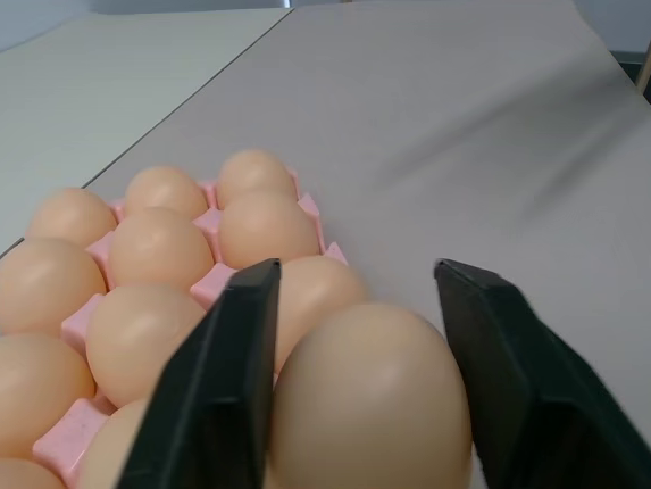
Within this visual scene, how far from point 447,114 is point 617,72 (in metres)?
0.16

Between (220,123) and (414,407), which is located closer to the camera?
(414,407)

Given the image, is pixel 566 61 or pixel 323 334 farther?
pixel 566 61

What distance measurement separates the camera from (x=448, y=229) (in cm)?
22.1

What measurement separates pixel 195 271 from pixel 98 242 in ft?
0.17

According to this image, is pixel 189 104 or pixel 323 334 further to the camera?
pixel 189 104

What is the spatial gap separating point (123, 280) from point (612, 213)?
22.4cm

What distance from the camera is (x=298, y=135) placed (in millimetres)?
320

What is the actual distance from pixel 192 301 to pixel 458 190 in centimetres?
16.2

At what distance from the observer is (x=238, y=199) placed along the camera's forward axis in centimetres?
17.8

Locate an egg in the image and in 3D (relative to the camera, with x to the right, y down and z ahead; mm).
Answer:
(372, 407), at (7, 26, 70)

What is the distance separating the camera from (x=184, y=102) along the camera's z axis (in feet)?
1.31

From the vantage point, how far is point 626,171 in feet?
0.81

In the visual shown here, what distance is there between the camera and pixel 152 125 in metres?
0.36

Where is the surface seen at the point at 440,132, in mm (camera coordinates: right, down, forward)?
(77, -75, 305)

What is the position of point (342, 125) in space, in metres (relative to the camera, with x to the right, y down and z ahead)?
(0.012, -0.086, 0.327)

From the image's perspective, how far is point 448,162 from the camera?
0.27m

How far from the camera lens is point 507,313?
0.07 meters
